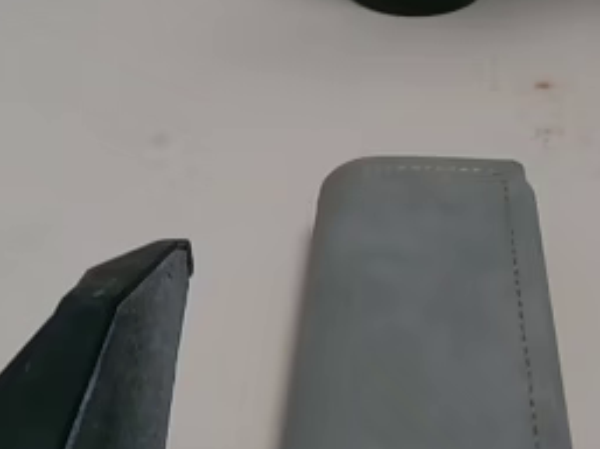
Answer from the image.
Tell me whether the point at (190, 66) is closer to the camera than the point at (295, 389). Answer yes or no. No
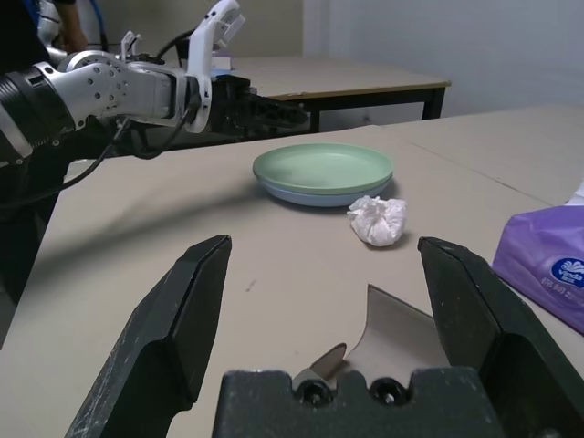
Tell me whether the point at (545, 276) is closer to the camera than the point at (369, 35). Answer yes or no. Yes
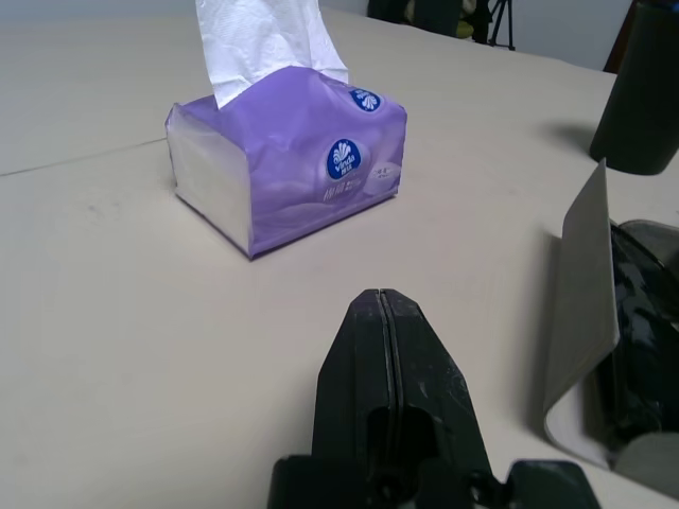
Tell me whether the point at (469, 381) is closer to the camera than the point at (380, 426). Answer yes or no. No
